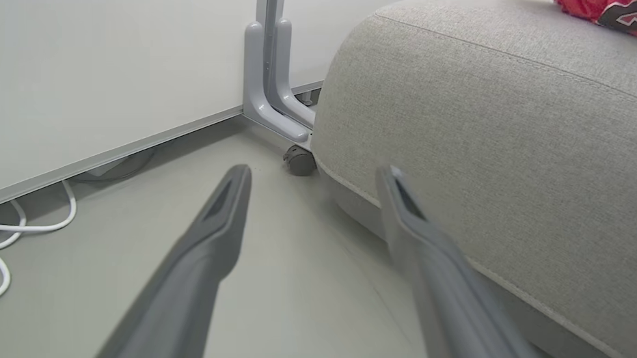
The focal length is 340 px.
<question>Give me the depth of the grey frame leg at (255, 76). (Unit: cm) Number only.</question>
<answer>64.6</answer>
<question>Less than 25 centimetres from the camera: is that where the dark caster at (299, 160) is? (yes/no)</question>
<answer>No</answer>
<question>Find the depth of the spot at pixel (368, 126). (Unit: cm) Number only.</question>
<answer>39.5</answer>
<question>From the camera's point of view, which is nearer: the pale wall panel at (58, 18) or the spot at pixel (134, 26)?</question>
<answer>pale wall panel at (58, 18)</answer>
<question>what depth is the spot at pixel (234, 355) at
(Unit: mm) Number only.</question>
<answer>389</answer>
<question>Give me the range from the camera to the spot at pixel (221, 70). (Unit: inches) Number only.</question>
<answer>23.0</answer>
